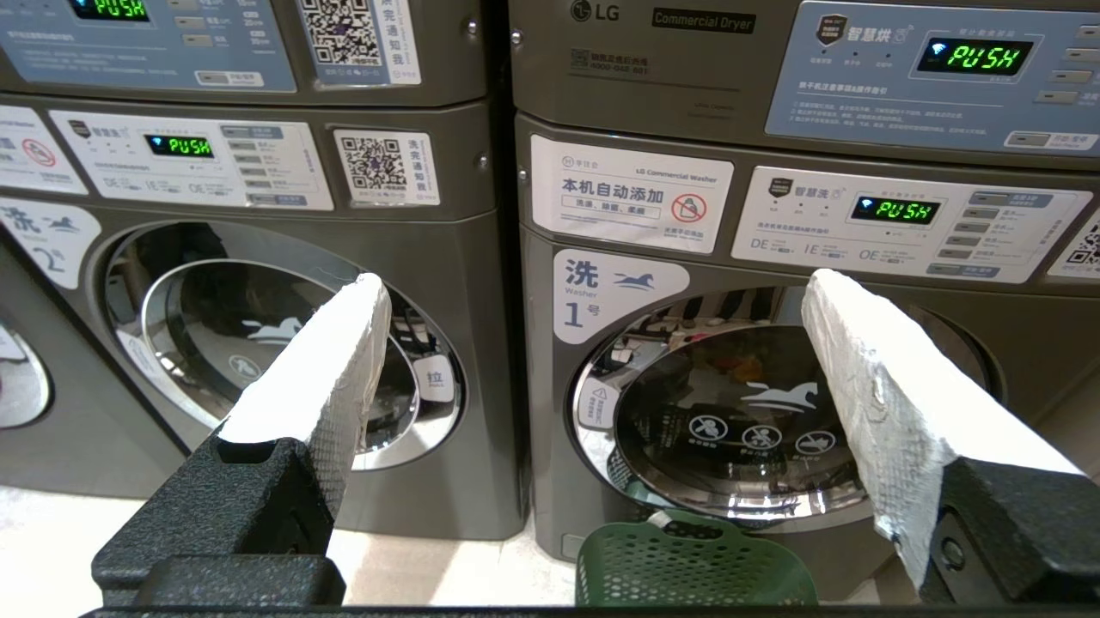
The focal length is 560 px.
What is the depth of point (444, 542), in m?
1.235
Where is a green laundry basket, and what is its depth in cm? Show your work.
Position in the image: (677, 560)
Opposite edges: (577, 559), (795, 556)
Size in pixels = sqrt((795 - 577)^2 + (559 - 556)^2) = 218 px
True size: about 35.9 cm
Distance = focal length * true size / size in pixels = 560 * 35.9 / 218 = 92.2 cm
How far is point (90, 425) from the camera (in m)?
1.082
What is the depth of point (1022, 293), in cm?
56.7
